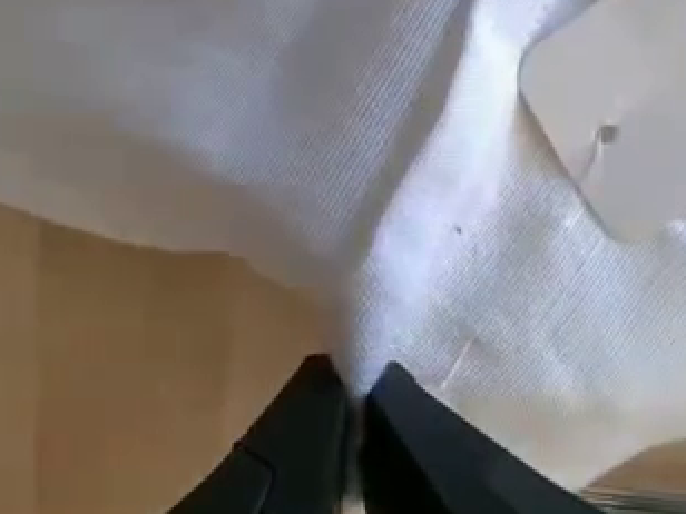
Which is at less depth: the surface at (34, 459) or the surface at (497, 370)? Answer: The surface at (497, 370)
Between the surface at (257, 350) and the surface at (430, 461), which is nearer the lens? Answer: The surface at (430, 461)
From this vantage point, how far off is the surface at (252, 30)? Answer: 5.6 inches
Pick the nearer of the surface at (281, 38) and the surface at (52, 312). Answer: The surface at (281, 38)
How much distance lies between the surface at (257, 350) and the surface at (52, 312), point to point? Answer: 1.9 inches
